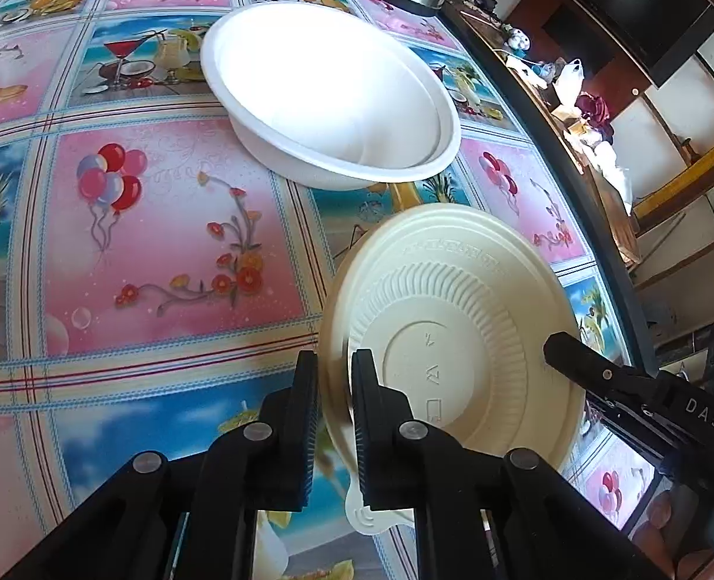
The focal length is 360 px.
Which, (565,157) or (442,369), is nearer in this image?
(442,369)

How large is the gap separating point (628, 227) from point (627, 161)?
77.8 cm

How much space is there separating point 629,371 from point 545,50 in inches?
98.18

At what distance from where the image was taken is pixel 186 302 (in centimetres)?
14.7

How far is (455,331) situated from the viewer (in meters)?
0.194

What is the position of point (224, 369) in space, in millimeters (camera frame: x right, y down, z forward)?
(-56, 34, 145)

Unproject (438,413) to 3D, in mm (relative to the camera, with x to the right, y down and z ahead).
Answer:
(42, 64, 175)

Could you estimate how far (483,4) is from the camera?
1.873 metres

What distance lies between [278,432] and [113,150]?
0.172 m

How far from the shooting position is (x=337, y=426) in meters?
0.110

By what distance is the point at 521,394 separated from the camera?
180mm

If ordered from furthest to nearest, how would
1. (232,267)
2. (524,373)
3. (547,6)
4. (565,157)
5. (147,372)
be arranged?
(547,6), (565,157), (524,373), (232,267), (147,372)

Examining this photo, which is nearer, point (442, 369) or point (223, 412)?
point (223, 412)

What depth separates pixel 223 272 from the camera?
15.9 centimetres

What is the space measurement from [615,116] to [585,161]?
562 millimetres

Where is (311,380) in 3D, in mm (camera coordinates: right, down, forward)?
(-13, 26, 100)

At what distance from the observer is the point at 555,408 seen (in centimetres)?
16.3

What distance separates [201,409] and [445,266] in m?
0.135

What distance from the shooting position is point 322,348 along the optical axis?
0.385 feet

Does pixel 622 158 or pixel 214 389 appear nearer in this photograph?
pixel 214 389

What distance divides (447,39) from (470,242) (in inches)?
14.78

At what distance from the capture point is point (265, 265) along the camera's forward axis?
16.9 cm

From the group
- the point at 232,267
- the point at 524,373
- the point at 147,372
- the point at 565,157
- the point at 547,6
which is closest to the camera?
the point at 147,372
